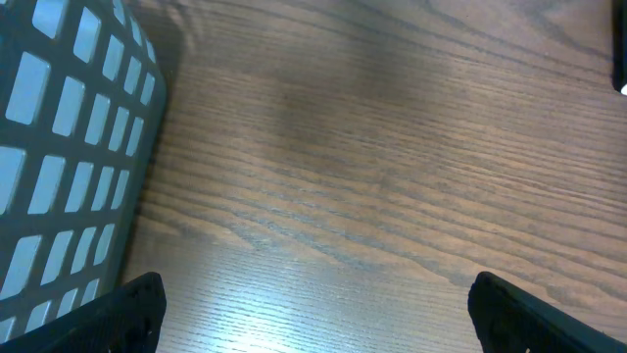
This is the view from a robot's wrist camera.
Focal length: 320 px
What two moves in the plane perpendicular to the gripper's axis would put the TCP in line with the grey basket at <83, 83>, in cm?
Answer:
left 10.9; up 4.6
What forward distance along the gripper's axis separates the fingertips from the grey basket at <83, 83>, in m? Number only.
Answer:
0.082
